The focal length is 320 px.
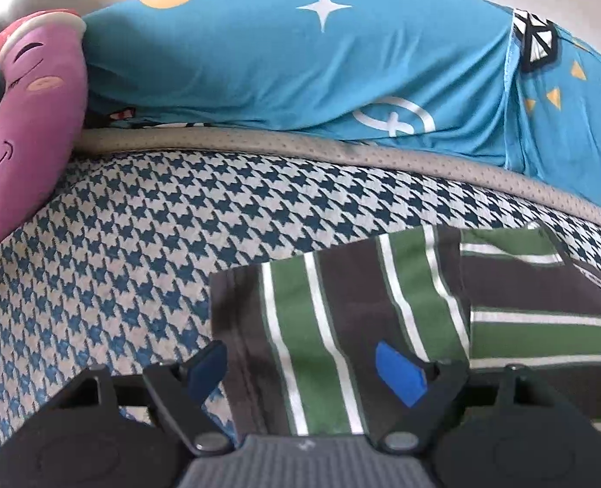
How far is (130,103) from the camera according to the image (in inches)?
13.21

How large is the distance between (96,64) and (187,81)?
0.153 m

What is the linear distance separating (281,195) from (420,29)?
0.655 feet

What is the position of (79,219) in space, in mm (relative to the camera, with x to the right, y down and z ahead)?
(-208, -27, 251)

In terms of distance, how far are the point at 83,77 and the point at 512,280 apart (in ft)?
1.464

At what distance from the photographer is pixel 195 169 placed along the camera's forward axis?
288mm

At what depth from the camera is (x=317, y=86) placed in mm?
283

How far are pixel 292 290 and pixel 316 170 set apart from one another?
0.410 feet

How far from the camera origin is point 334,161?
0.291 m

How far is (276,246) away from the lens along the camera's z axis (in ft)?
0.751

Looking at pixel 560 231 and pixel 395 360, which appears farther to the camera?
pixel 560 231

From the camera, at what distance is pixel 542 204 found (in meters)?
0.258

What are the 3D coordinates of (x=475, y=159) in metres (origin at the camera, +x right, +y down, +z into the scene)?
(0.169, -0.085, 0.273)

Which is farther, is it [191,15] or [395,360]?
[191,15]

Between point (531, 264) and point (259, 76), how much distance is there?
0.295 m

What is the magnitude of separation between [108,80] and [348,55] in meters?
0.297

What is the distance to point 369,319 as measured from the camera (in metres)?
0.189

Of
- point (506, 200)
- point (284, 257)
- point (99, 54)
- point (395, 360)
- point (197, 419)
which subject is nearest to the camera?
point (197, 419)

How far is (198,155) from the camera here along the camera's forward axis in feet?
0.997

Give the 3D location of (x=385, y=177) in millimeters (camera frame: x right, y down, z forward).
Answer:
(74, -59, 273)

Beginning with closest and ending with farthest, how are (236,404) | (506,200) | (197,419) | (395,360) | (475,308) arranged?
(197,419), (395,360), (236,404), (475,308), (506,200)

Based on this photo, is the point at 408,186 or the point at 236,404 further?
the point at 408,186

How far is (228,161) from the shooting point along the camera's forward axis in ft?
0.966
